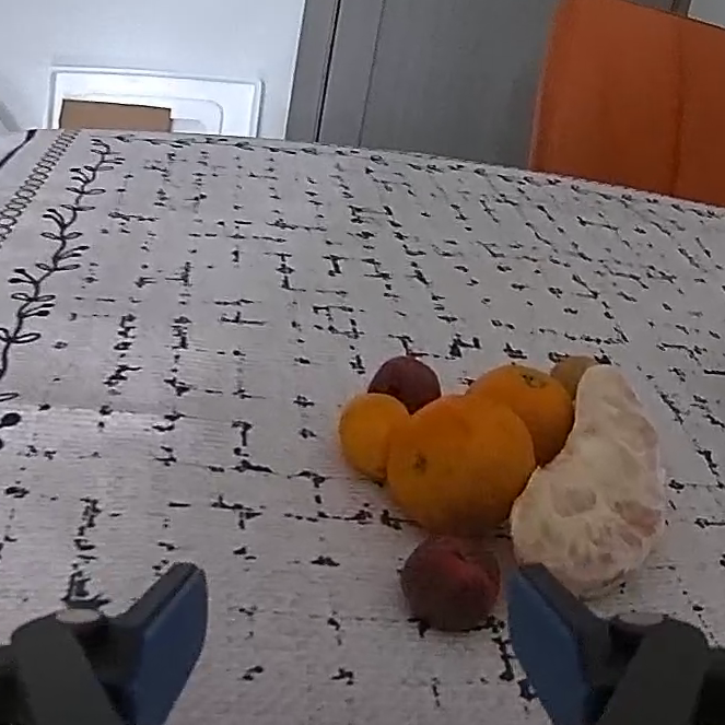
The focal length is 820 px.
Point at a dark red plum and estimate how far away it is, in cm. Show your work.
Position in the image: (451, 582)
Edge pixels: (445, 631), (453, 539)
Size in the image = sqrt((453 - 445)**2 + (631 - 539)**2) = 92 px
Physical size ~ 2.4 cm
Depth = focal length * physical size / size in the image = 820 * 2.4 / 92 = 21.4 cm
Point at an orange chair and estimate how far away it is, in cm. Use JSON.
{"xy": [683, 117], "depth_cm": 88.6}
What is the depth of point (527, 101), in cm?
176.7
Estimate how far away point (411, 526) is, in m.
0.238
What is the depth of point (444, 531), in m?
0.231
